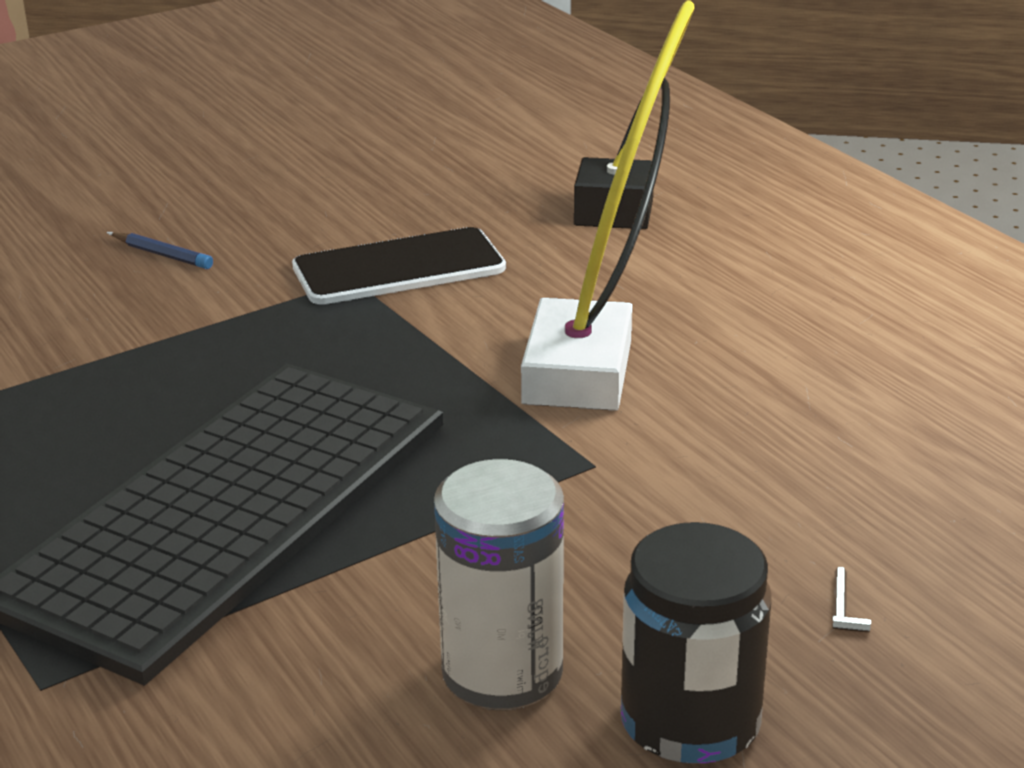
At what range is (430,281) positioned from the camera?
4.304 feet

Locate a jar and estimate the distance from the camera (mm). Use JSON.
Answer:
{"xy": [695, 642], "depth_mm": 821}

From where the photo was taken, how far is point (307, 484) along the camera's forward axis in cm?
105.7

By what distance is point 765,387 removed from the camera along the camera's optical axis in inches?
46.60

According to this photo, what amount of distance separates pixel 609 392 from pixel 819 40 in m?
2.782

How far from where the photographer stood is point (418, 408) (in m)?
1.132

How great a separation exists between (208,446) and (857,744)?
456 millimetres

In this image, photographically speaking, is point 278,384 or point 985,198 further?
point 985,198

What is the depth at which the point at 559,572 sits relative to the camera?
0.879 m

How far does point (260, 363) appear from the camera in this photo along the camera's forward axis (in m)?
1.219

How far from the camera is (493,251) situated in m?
1.347

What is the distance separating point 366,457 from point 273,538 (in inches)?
3.83

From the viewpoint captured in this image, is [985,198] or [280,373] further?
[985,198]

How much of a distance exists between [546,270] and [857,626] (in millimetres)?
475

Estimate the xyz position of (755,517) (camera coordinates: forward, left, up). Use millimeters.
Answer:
(1052, -151, -83)

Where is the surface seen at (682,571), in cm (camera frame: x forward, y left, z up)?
(83.3, -8.3, -9.2)

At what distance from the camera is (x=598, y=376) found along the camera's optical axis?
1146 millimetres

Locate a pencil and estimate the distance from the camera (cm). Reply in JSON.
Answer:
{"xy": [165, 249], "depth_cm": 136.0}

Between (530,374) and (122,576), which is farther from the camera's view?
(530,374)
